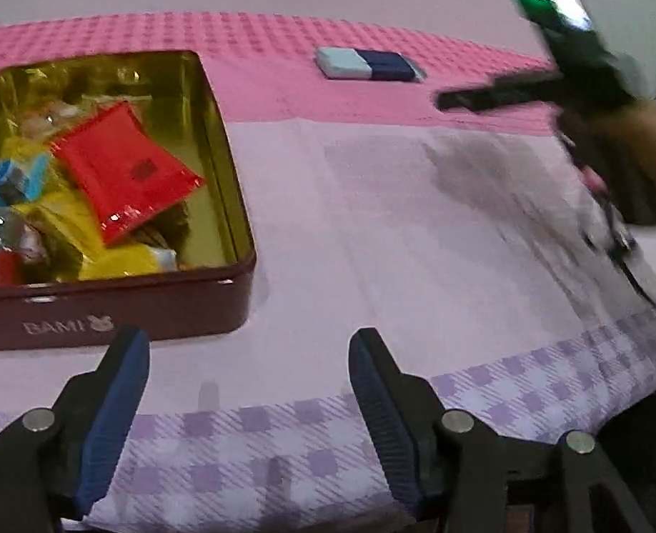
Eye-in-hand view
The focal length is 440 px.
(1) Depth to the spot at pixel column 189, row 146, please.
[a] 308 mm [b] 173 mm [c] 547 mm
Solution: a
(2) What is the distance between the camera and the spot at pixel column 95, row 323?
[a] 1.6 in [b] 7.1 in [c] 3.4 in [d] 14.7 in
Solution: b
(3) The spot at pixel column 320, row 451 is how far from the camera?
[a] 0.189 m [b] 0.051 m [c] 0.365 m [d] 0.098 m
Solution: a
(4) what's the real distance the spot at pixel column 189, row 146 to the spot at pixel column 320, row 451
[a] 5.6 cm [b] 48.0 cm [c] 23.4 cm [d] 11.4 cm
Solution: c
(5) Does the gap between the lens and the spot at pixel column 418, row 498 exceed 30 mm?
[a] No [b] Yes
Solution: b
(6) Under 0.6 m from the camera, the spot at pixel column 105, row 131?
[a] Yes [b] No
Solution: a
